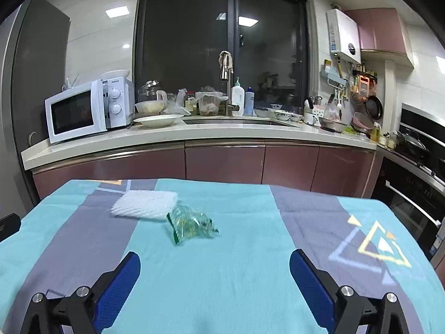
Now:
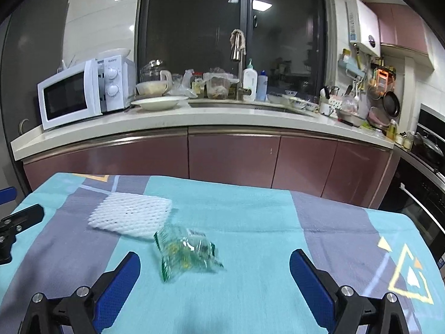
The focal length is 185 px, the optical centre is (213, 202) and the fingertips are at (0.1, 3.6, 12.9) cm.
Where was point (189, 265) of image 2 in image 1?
[193, 234]
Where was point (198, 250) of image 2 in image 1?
[200, 224]
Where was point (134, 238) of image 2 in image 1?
[150, 220]
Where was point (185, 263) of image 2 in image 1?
[190, 233]
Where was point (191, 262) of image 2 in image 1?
[195, 231]
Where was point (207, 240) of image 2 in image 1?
[206, 216]
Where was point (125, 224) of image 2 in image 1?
[143, 210]
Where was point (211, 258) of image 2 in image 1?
[209, 228]
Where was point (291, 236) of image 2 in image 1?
[269, 214]
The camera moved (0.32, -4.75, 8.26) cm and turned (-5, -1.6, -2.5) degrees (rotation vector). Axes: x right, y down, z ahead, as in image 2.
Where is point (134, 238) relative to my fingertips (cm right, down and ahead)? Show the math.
In image 1: (150, 220)
Lens distortion: small
Corrected for the turn = (150, 220) rotated by (5, 1.6, 2.5) degrees = (156, 201)
Parallax in y = 201 − 238 = -37 px
Pixels from centre = 201 − 202 = -1 px
Depth = (focal length × move down − pixels from centre × move ahead) / parallax = (185 × (-4.75) − (-1) × 8.26) / (-37) = (-878.75 − (-8.26)) / (-37) = -870.49 / (-37) = 23.5 cm
Right of the camera ≈ -11.0 cm
Down from the camera ≈ 5.0 cm
From the fingertips = (right, down, depth) − fingertips = (-11.0, 5.0, 23.5) − (0.1, 3.6, 12.9) = (-11.1, 1.4, 10.6) cm
Between the fingers? no
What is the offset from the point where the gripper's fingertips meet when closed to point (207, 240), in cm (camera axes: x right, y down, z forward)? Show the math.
In image 1: (206, 216)
Lens distortion: small
Corrected for the turn = (206, 216) rotated by (5, 1.6, 2.5) degrees = (211, 200)
Parallax in y = 200 − 240 = -40 px
Pixels from centre = 200 − 202 = -2 px
Depth = (focal length × move down − pixels from centre × move ahead) / parallax = (185 × (-4.75) − (-2) × 8.26) / (-40) = (-878.75 − (-16.52)) / (-40) = -862.23 / (-40) = 21.6 cm
Right of the camera = (x − centre x) × depth / focal length = (207 − 213) × 21.6 / 185 = -0.7 cm
Down from the camera = (y − centre y) × depth / focal length = (240 − 202) × 21.6 / 185 = 4.4 cm
From the fingertips = (right, down, depth) − fingertips = (-0.7, 4.4, 21.6) − (0.1, 3.6, 12.9) = (-0.8, 0.8, 8.7) cm
Between the fingers? no
